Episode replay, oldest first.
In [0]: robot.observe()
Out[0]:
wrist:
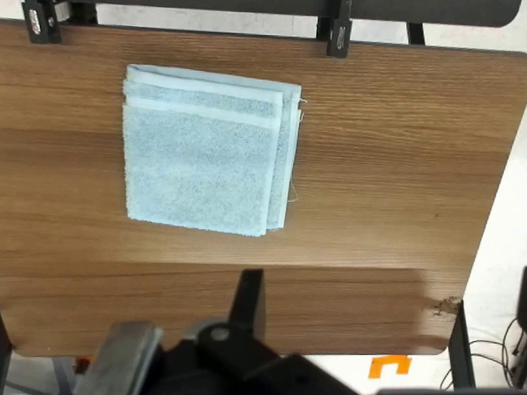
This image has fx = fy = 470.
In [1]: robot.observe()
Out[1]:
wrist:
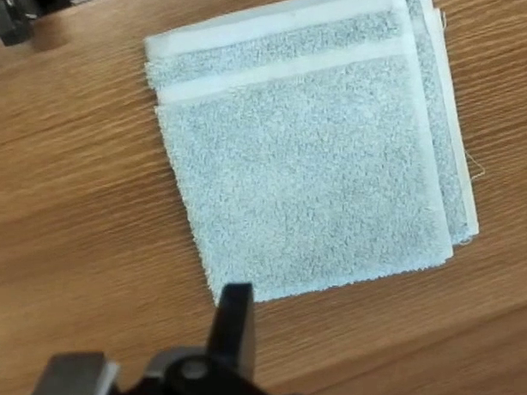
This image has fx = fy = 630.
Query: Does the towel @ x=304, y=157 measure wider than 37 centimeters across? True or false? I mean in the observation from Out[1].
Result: false
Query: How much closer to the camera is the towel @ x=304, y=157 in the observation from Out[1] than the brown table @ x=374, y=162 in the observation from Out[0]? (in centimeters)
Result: 15.9 centimeters
